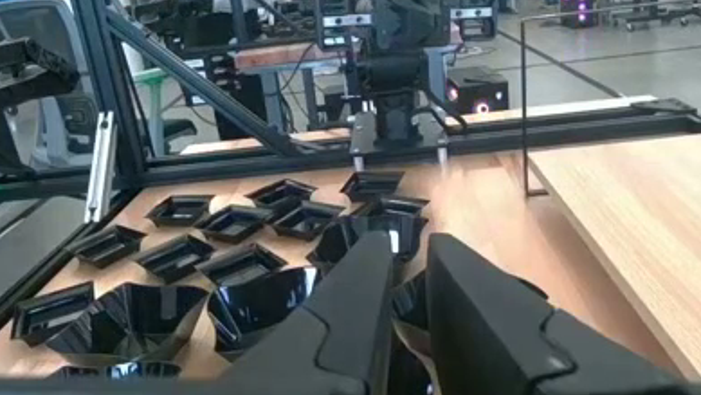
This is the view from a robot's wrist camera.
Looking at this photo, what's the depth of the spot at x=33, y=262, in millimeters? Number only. 547
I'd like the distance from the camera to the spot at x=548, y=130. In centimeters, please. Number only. 71.3
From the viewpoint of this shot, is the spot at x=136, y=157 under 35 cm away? no
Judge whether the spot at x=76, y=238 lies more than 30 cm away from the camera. yes
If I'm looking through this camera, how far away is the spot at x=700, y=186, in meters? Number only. 0.514
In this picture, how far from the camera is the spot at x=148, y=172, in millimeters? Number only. 747
